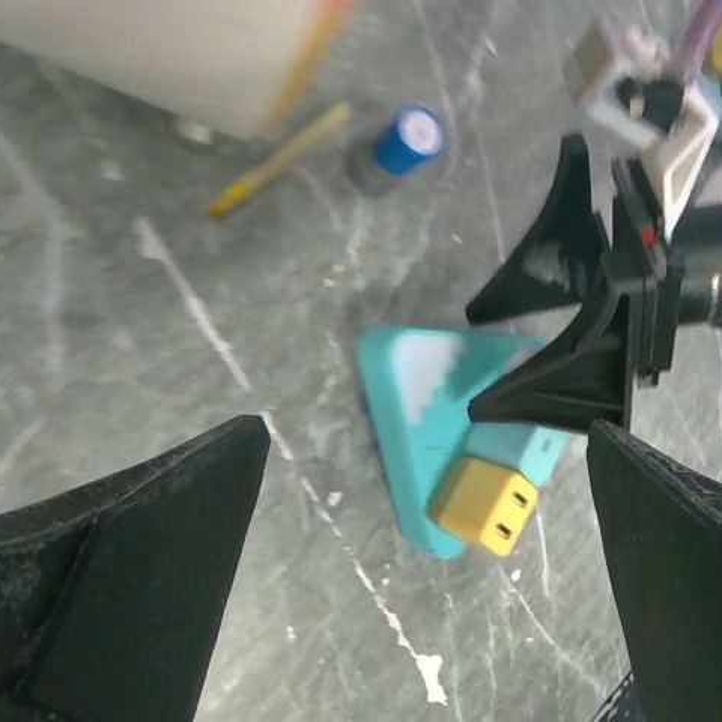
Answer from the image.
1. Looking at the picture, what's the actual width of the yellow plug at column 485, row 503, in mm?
50 mm.
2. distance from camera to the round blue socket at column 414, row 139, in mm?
292 mm.
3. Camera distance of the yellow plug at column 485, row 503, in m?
0.297 m.
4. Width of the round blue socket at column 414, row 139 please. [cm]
2.4 cm.
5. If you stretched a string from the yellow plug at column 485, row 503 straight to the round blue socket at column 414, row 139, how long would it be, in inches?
7.3 in.
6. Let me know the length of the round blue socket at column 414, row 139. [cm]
3.9 cm.
